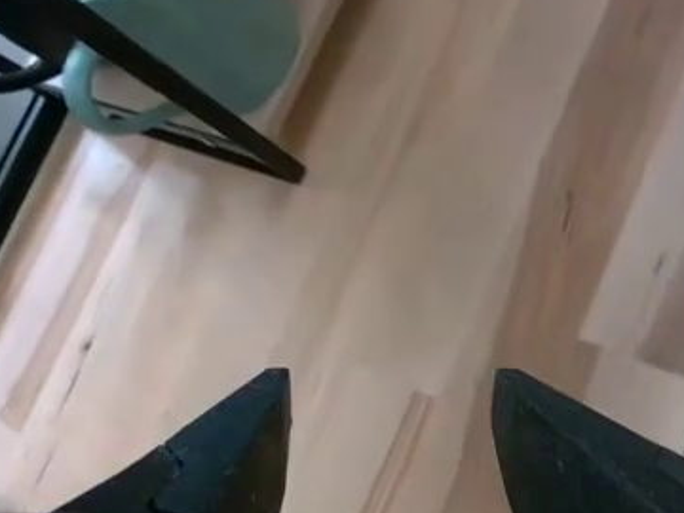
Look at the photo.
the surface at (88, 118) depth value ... 24.0cm
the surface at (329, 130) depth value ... 33.6cm
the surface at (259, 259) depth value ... 32.8cm
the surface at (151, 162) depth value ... 38.1cm
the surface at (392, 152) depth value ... 31.6cm
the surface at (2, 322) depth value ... 39.0cm
